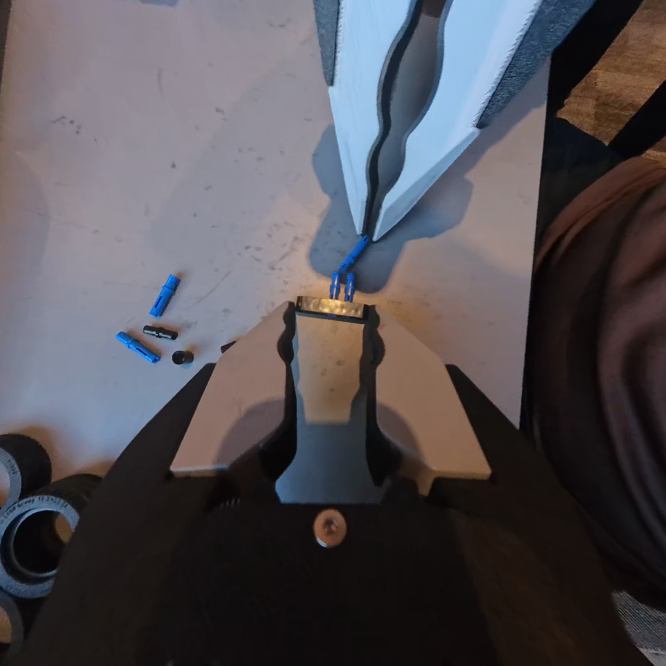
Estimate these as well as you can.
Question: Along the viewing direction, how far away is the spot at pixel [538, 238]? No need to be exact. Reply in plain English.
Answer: It's roughly 26 cm from the lens.

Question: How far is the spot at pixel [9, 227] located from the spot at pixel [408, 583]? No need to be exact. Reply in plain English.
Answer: Straight line: 24 cm.

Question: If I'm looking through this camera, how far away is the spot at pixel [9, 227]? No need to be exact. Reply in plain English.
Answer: The spot at pixel [9, 227] sits about 16 cm away.

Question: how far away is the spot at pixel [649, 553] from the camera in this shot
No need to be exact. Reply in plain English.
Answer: About 18 cm.

